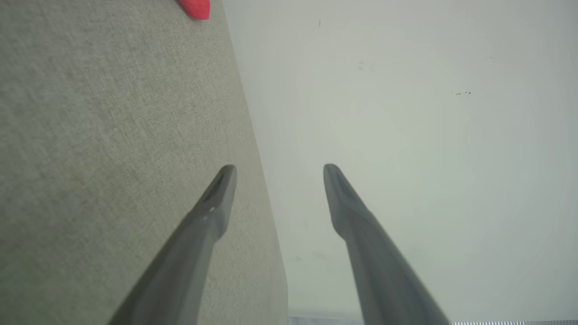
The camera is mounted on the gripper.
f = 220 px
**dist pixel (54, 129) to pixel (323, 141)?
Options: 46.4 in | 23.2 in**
23.2 in

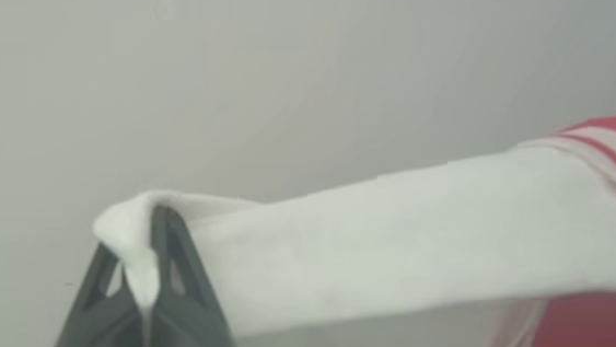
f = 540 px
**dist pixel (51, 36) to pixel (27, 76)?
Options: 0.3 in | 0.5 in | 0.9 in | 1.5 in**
1.5 in

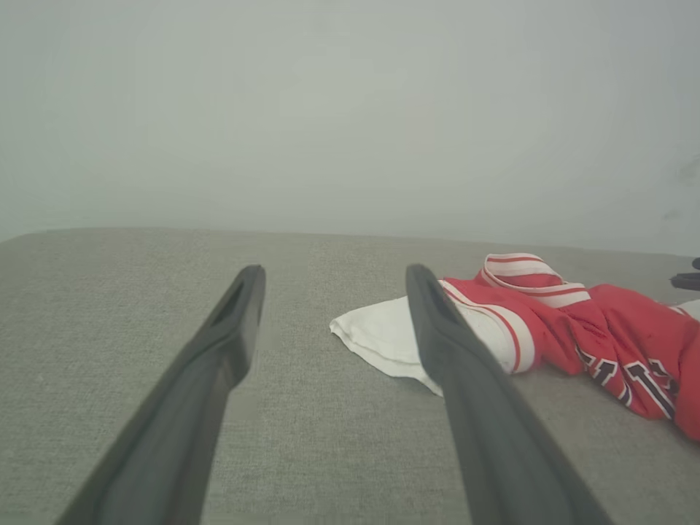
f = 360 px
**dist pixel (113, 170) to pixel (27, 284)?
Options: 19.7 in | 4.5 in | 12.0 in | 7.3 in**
12.0 in

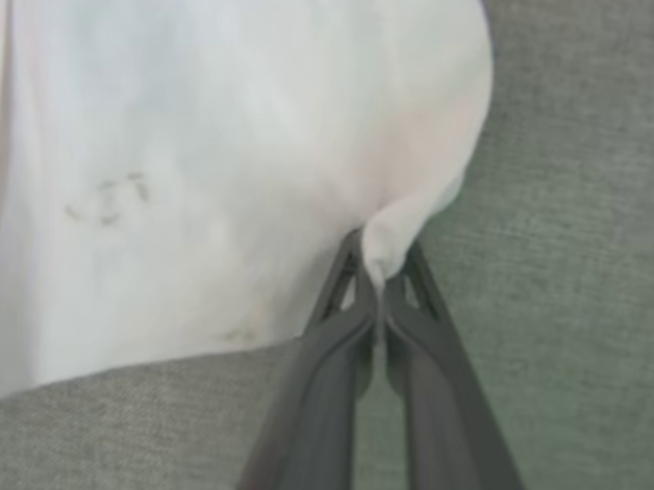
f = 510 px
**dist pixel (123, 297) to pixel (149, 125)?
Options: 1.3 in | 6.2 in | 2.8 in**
1.3 in

